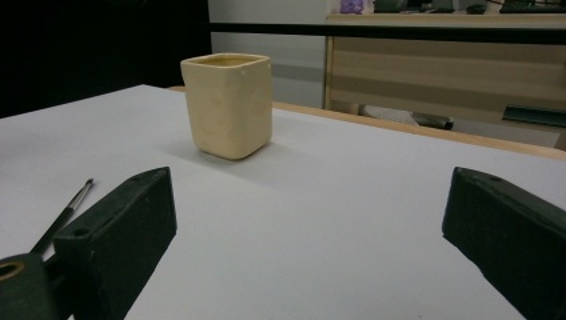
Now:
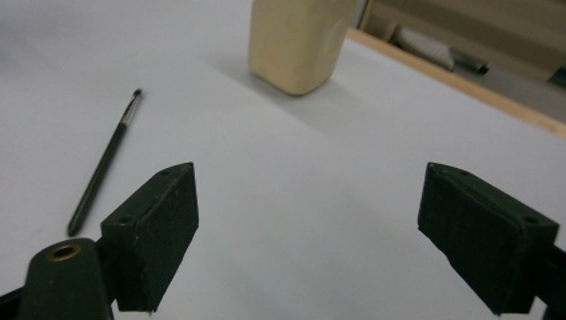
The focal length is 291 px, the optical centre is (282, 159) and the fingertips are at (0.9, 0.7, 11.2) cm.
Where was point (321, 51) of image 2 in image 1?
[248, 115]
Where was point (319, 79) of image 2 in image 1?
[257, 141]
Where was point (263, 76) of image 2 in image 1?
[207, 150]
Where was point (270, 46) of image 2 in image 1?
[204, 121]
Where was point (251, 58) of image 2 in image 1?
[195, 137]
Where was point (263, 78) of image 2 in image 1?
[208, 151]
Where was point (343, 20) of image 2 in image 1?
[263, 89]
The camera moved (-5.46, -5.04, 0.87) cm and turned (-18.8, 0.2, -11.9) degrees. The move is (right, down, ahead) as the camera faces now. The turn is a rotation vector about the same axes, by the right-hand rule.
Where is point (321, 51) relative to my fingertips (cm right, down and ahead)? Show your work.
In image 1: (248, 115)
Lens distortion: small
Corrected for the turn = (248, 115) rotated by (18.8, -0.2, 11.9) degrees = (265, 2)
Shift in x = 265 − 321 = -56 px
Pixels from centre = 265 − 282 = -17 px
Depth = (focal length × move right − pixels from centre × move ahead) ÷ shift = (291 × (-5.46) − (-17) × 0.87) ÷ (-56) = (-1588.86 − (-14.79)) ÷ (-56) = -1574.07 ÷ (-56) = 28.1 cm
Right of the camera = (x − centre x) × depth ÷ focal length = (321 − 282) × 28.1 ÷ 291 = 3.8 cm
Down from the camera = (y − centre y) × depth ÷ focal length = (51 − 159) × 28.1 ÷ 291 = -10.4 cm
From the fingertips = (right, down, depth) − fingertips = (3.8, -10.4, 28.1) − (0.9, 0.7, 11.2) = (2.9, -11.1, 16.9) cm
Between the fingers? no
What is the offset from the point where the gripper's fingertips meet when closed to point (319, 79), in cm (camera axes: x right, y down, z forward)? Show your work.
In image 1: (257, 141)
Lens distortion: small
Corrected for the turn = (257, 141) rotated by (18.8, -0.2, 11.9) degrees = (269, 35)
Shift in x = 269 − 319 = -50 px
Pixels from centre = 269 − 282 = -13 px
Depth = (focal length × move right − pixels from centre × move ahead) ÷ shift = (291 × (-5.46) − (-13) × 0.87) ÷ (-50) = (-1588.86 − (-11.31)) ÷ (-50) = -1577.55 ÷ (-50) = 31.6 cm
Right of the camera = (x − centre x) × depth ÷ focal length = (319 − 282) × 31.6 ÷ 291 = 4.0 cm
Down from the camera = (y − centre y) × depth ÷ focal length = (79 − 159) × 31.6 ÷ 291 = -8.7 cm
From the fingertips = (right, down, depth) − fingertips = (4.0, -8.7, 31.6) − (0.9, 0.7, 11.2) = (3.1, -9.4, 20.4) cm
Between the fingers? no
